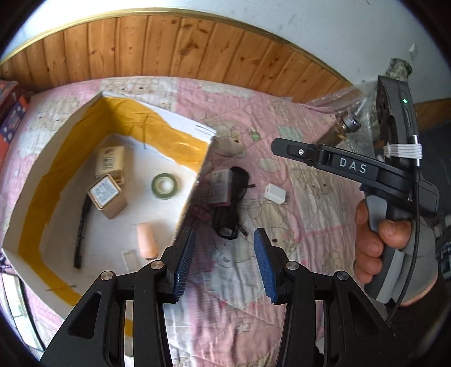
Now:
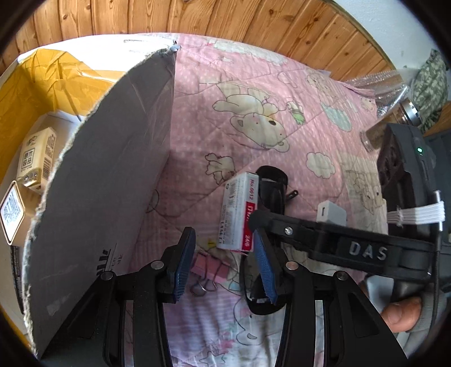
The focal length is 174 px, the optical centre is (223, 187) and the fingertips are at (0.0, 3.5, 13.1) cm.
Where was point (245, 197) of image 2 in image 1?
[227, 179]
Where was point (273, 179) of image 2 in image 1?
[239, 173]
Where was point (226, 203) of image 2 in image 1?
[214, 181]
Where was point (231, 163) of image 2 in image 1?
[211, 163]
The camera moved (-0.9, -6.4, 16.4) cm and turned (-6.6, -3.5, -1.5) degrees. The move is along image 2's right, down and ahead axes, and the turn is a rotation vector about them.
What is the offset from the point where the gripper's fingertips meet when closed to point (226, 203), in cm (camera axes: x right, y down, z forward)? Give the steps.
Match in image 1: (214, 181)
Lens distortion: small
Corrected for the turn = (214, 181) rotated by (6.6, 3.5, 1.5) degrees = (225, 161)
Disparity in y = 161 − 203 = -42 px
Pixels from centre = 161 − 187 = -26 px
Depth = (focal length × move down − pixels from centre × move ahead) / disparity = (174 × (-6.4) − (-26) × 16.4) / (-42) = (-1113.6 − (-426.4)) / (-42) = -687.2 / (-42) = 16.4 cm
Right of the camera = (x − centre x) × depth / focal length = (226 − 223) × 16.4 / 174 = 0.3 cm
Down from the camera = (y − centre y) × depth / focal length = (203 − 187) × 16.4 / 174 = 1.5 cm
From the fingertips = (right, down, depth) − fingertips = (0.3, 1.5, 16.4) − (0.0, 3.5, 13.1) = (0.3, -2.0, 3.3) cm
Would the fingertips close on that exact spot? no
